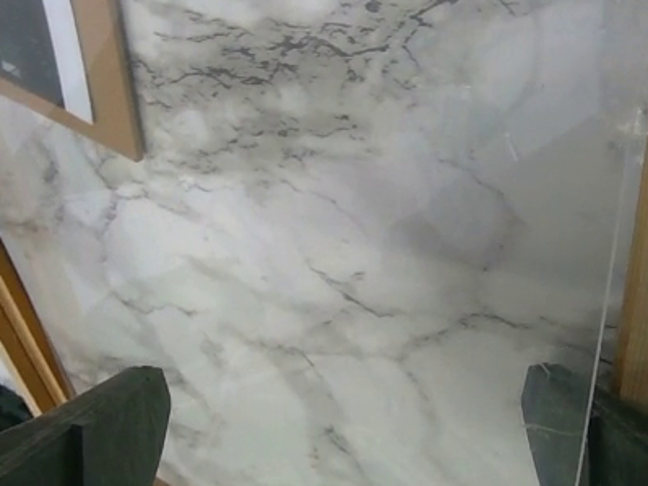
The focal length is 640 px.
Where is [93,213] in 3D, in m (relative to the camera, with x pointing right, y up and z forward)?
(-0.089, 0.011, 0.255)

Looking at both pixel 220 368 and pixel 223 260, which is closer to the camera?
pixel 223 260

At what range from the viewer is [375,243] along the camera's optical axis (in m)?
0.166

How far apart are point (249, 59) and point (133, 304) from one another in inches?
5.65

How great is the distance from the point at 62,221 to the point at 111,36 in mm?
109

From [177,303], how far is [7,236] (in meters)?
0.126

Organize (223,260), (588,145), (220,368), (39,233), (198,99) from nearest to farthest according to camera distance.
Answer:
(588,145) < (198,99) < (223,260) < (220,368) < (39,233)

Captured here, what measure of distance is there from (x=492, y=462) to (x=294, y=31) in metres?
0.128

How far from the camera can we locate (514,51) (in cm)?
12.0

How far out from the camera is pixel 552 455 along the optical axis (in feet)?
0.414

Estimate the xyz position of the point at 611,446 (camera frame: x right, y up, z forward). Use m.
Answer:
(0.045, -0.032, 0.095)

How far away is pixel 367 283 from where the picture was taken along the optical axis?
0.175 meters

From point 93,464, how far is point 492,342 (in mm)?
96

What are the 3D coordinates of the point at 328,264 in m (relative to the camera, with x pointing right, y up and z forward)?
(0.002, -0.006, 0.182)

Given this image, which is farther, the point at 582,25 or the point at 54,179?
the point at 54,179

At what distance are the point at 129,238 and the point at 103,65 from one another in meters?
0.070

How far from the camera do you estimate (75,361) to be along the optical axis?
1.153ft

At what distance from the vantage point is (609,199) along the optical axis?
0.396 ft

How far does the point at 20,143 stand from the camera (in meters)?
0.263

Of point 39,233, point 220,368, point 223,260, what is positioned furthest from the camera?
point 39,233

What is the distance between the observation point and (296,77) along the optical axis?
0.515 ft

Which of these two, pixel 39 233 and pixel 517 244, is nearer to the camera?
pixel 517 244

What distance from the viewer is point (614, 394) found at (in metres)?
0.112
